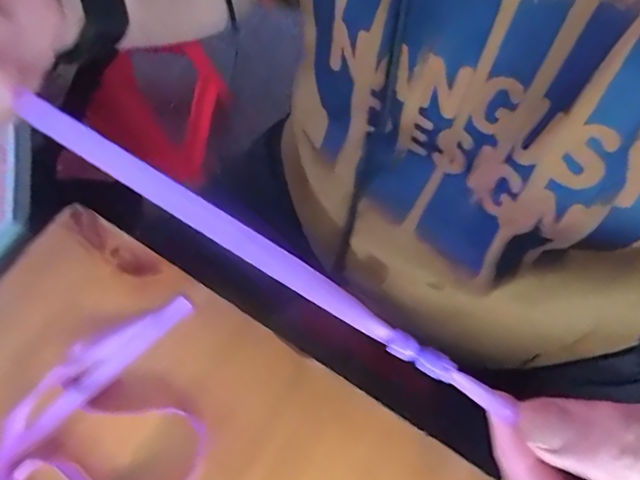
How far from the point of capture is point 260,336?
26.7 cm

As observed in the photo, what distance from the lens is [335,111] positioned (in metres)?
0.28

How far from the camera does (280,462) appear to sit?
246mm

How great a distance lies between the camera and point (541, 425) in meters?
0.14

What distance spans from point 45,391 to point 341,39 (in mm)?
239

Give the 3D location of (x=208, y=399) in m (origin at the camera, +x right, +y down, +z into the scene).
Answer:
(-0.060, 0.086, 0.256)

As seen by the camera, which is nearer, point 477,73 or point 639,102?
point 639,102

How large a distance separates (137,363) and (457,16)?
0.771 feet

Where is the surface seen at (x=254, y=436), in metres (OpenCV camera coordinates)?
(-0.034, 0.104, 0.250)

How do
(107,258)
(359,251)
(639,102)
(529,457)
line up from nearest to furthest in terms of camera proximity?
(529,457) → (639,102) → (107,258) → (359,251)

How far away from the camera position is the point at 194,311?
27.0 centimetres

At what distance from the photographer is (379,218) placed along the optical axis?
29.6cm

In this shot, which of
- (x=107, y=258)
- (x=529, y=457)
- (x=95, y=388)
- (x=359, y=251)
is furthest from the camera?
(x=359, y=251)

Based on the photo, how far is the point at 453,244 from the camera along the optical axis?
0.856 feet

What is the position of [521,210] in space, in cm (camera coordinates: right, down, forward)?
(9.3, -1.4, 21.6)

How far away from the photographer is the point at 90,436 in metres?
0.26

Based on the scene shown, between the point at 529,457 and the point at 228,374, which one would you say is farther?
the point at 228,374

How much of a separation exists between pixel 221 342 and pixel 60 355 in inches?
3.65

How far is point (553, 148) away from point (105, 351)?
0.808 feet

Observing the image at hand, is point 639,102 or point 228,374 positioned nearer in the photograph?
point 639,102

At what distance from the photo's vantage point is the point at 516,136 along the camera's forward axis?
21.6 cm
